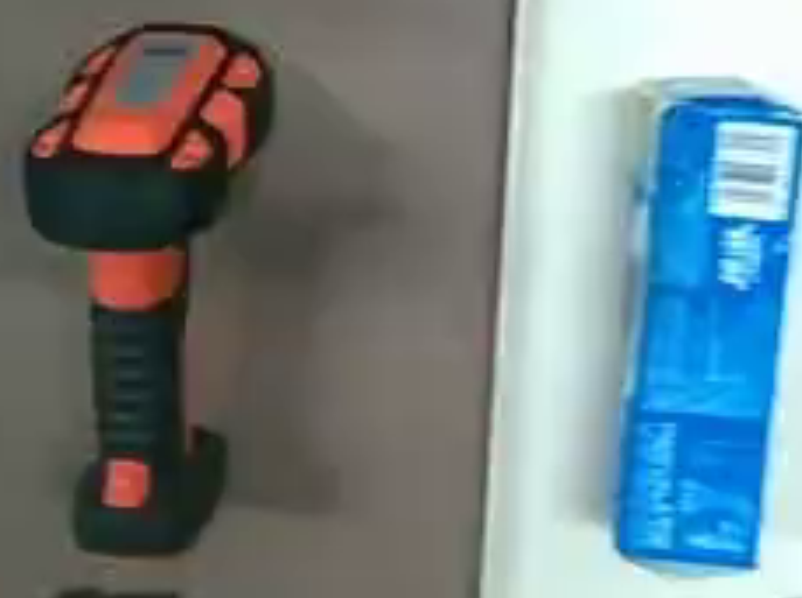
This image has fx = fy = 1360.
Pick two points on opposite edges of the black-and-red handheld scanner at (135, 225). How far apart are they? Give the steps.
Real span ≈ 19.8 cm
Endpoints: (92, 552), (163, 25)
Span in pixels = √((163 - 92)² + (552 - 25)²) = 532 px
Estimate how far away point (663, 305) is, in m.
0.485
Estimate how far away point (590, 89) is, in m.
0.526
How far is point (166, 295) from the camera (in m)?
0.471
